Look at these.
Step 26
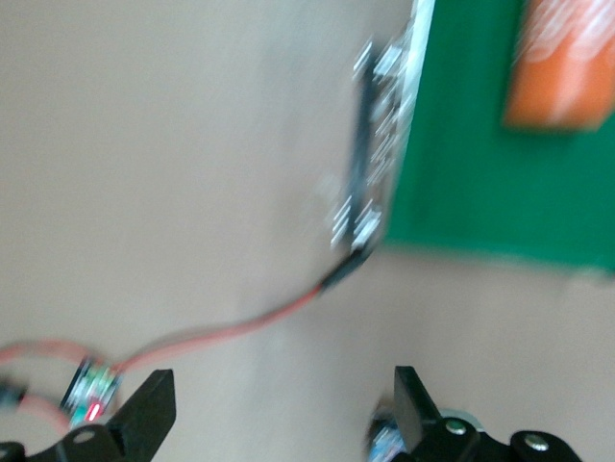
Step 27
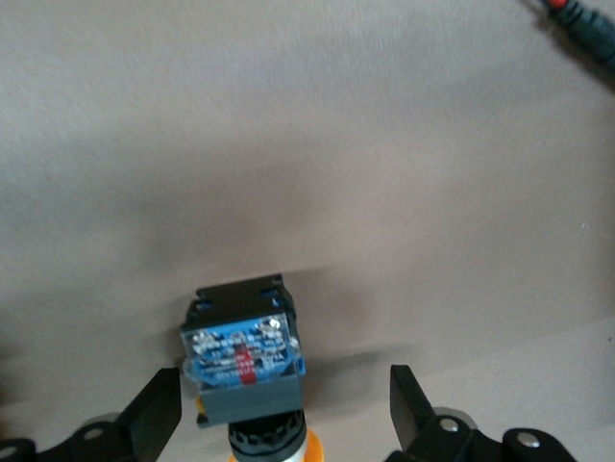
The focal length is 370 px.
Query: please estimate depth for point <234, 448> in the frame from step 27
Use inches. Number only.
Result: 5.3
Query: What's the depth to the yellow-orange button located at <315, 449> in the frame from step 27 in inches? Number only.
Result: 5.9
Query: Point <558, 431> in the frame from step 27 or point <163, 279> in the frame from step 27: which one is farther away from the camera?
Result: point <558, 431> in the frame from step 27
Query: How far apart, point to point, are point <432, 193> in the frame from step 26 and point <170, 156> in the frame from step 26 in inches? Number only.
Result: 7.5
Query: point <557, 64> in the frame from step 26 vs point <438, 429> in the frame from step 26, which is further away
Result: point <557, 64> in the frame from step 26
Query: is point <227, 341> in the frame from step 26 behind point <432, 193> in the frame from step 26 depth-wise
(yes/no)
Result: Yes.
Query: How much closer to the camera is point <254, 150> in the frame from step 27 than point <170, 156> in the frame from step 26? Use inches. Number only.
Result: 6.2
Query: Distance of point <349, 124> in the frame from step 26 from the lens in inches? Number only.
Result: 10.8
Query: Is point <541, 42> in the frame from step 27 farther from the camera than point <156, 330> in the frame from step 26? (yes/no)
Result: No.
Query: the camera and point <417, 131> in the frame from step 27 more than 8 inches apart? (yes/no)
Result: No.
